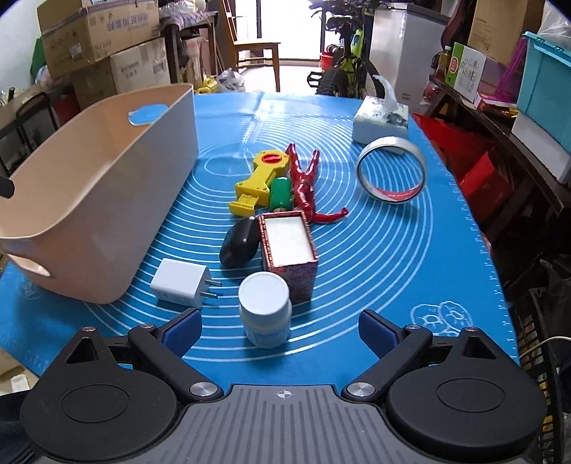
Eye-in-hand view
closer to viewer the blue mat at (375, 257) vs the white bottle at (265, 308) = The white bottle
farther from camera (the green cylinder at (280, 194) vs the patterned box at (289, 250)) = The green cylinder
camera range to the yellow toy at (260, 182) = 297 millimetres
